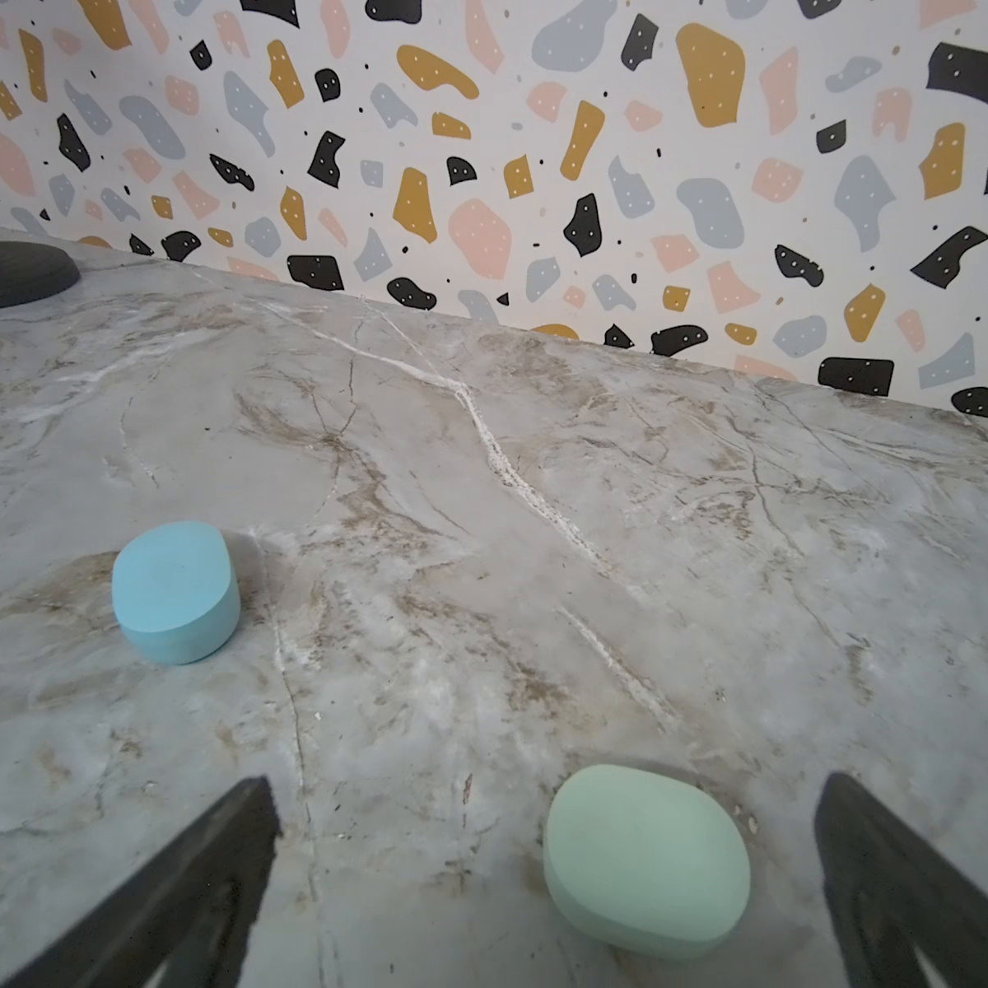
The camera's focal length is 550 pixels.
How far ahead of your fingertips is the mint case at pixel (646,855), counting only the way the gripper faces?
A: 7.7 cm
B: 3.7 cm
C: 1.8 cm
Answer: B
up or down, end-effector frame, gripper line to the mint case, how far
A: down: 7.2 cm
B: up: 7.2 cm
Answer: A
Would you say the mint case is left or right of the gripper?
A: right
B: left
Answer: A
